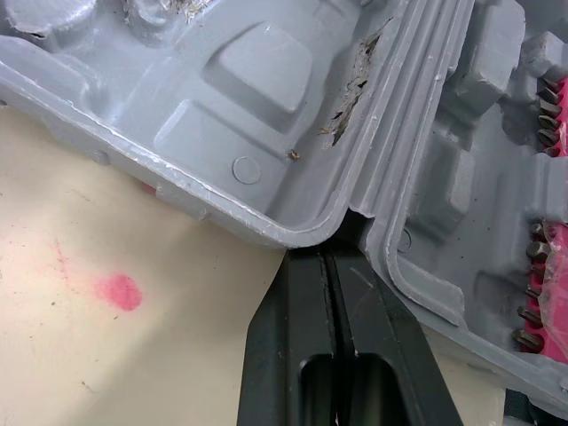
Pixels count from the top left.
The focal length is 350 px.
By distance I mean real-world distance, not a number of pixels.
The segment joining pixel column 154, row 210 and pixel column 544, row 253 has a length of 4.7 inches.
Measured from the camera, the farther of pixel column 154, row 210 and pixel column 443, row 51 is pixel column 443, row 51.
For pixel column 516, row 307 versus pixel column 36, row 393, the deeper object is pixel column 516, row 307.
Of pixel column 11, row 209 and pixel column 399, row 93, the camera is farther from pixel column 399, row 93.
